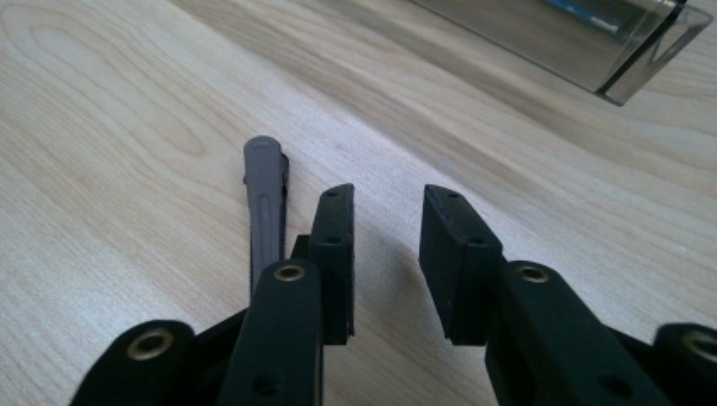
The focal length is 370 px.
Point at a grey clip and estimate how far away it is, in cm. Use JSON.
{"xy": [266, 207], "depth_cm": 11.6}
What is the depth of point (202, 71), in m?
0.148
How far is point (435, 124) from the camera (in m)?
0.139
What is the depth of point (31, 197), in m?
0.125
